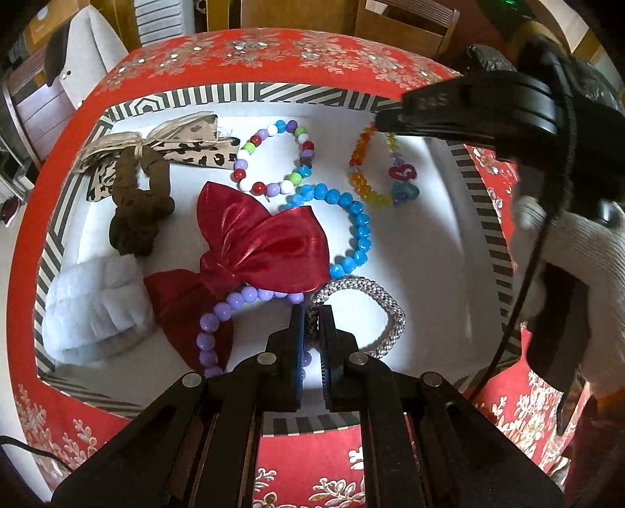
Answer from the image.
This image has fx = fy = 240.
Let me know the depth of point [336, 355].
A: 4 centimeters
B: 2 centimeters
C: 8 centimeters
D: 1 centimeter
C

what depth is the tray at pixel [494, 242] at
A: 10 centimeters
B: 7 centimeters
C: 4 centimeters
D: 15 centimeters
D

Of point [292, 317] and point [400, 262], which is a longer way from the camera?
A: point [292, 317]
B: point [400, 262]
B

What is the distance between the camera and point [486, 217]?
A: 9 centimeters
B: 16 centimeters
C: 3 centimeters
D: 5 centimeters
B

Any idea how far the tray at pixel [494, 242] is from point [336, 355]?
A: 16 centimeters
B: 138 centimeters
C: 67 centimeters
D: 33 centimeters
A

